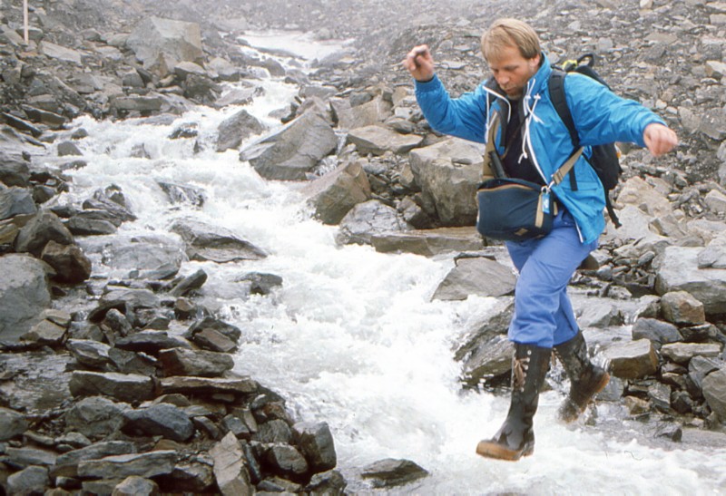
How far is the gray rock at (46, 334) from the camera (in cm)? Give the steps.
Edges: (21, 337), (65, 337)
True span ≈ 35.3 cm
Span in the image = 65 - 21 = 44 px
Focal length ≈ 710 px
Distance = focal length * true span / span in the image = 710 * 35.3 / 44 = 569.6 cm
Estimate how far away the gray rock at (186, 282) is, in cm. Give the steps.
Edges: (169, 294), (207, 274)
True span ≈ 43.3 cm
Span in the image = sqrt((207 - 169)^2 + (294 - 274)^2) = 43 px
Distance = focal length * true span / span in the image = 710 * 43.3 / 43 = 715.0 cm
